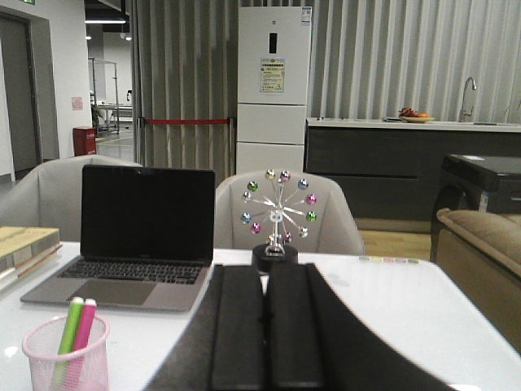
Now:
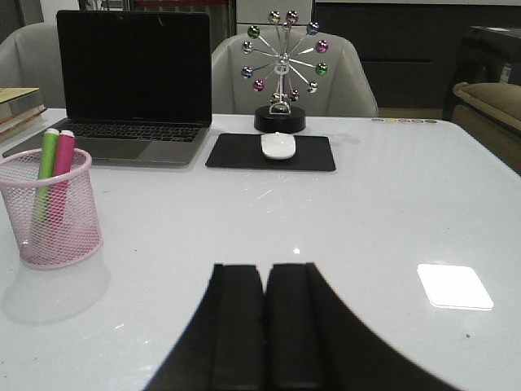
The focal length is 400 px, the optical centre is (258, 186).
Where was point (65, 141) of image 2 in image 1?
[88, 311]
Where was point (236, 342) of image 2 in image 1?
on the gripper
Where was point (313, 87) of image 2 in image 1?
[305, 232]
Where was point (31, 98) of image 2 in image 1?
[50, 238]
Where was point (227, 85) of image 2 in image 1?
[227, 218]
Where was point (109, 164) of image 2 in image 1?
[117, 309]
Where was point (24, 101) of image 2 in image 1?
[43, 242]
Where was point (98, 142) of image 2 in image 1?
[109, 285]
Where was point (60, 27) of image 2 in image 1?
[85, 177]
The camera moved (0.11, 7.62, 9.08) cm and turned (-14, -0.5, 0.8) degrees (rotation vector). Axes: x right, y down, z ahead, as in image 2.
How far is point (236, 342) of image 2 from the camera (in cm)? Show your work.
Match in image 1: it moves with the camera, so can't triangulate
Depth ≈ 8.7 cm
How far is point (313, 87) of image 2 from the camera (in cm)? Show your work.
Match in image 1: (305, 232)
Lens distortion: small
Corrected for the turn = (305, 232) rotated by (14, 0.5, -0.8) degrees = (309, 133)
Disparity in y = 133 − 87 = 46 px
Pixels from centre = 133 − 186 = -53 px
Depth = (focal length × move down − pixels from centre × move ahead) / disparity = (400 × 7.62 − (-53) × 9.08) / 46 = (3048 − (-481.24)) / 46 = 3529.24 / 46 = 76.7 cm
